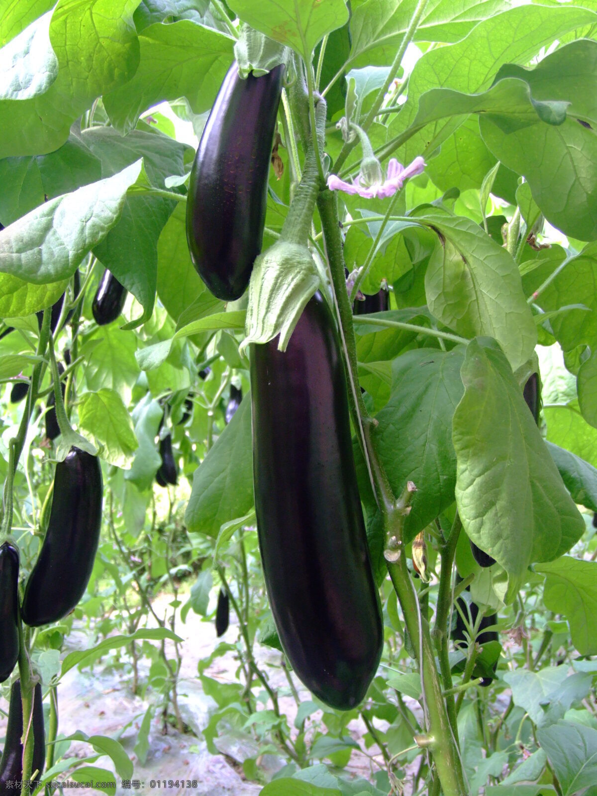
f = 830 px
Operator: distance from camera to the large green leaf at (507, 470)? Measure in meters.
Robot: approximately 0.424 meters
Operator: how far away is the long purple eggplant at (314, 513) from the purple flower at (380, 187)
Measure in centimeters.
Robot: approximately 17.1 centimeters
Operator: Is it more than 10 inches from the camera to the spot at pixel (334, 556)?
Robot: yes
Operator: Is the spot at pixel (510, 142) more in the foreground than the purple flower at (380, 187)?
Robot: no
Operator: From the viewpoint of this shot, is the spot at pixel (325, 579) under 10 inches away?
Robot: no
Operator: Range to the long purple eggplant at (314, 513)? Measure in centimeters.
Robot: approximately 41.8 centimeters
